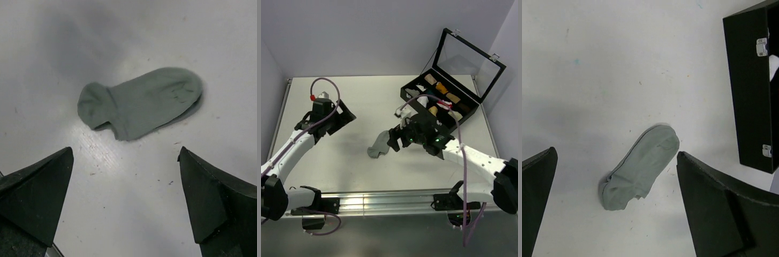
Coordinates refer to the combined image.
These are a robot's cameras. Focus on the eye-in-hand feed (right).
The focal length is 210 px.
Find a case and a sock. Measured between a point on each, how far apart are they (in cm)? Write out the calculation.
Case: pixel (746, 80), depth ≈ 41.7 cm
Sock: pixel (641, 166), depth ≈ 35.7 cm
Gap in the image plane ≈ 26.8 cm
Depth gap = 41.7 − 35.7 = 6.0 cm
Total distance = √(gap in the image plane² + depth gap²) = √(26.8² + 6.0²) = 27.5 cm
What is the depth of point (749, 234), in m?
0.063
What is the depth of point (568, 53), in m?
0.258
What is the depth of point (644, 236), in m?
0.395
